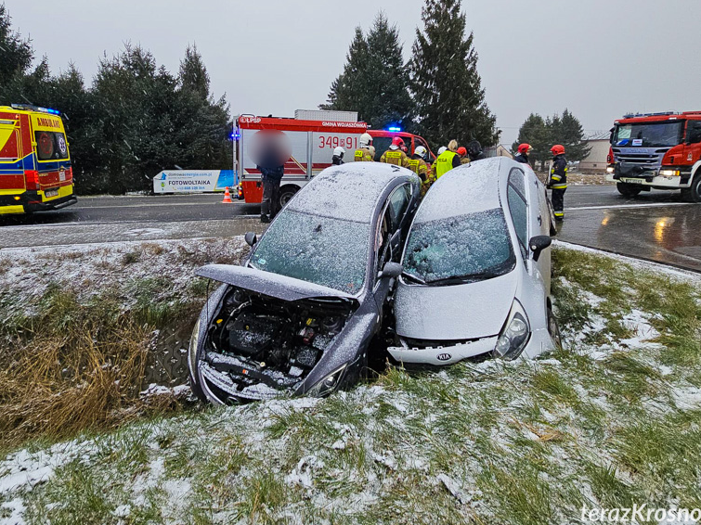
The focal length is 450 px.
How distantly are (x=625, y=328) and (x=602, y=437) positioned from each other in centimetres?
258

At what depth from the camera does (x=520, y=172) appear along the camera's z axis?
623 centimetres

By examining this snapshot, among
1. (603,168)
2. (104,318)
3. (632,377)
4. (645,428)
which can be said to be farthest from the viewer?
(603,168)

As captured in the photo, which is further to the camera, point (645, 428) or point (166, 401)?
point (166, 401)

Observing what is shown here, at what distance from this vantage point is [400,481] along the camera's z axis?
2.30 m

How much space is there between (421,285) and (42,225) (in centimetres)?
935

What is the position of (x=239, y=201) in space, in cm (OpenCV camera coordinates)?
(-334, -182, 1339)

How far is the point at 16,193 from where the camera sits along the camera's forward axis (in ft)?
32.6

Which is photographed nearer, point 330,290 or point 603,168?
point 330,290

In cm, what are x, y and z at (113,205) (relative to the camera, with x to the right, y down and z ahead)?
(-770, -186, 1441)

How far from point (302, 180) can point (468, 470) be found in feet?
35.3

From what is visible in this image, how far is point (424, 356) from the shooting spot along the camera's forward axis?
12.9ft

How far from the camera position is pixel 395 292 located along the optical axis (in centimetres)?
462

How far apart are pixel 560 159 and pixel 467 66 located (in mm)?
19663

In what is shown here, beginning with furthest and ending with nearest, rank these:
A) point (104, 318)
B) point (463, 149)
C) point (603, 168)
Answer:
point (603, 168), point (463, 149), point (104, 318)

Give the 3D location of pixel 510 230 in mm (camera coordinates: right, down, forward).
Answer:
(1652, -332, 4747)

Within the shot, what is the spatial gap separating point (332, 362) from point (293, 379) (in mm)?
394

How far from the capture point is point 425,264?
477 cm

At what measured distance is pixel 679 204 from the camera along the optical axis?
43.4 ft

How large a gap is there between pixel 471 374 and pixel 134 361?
157 inches

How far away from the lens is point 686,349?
12.5ft

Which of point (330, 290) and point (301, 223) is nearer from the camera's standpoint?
point (330, 290)

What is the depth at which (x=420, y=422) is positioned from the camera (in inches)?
111
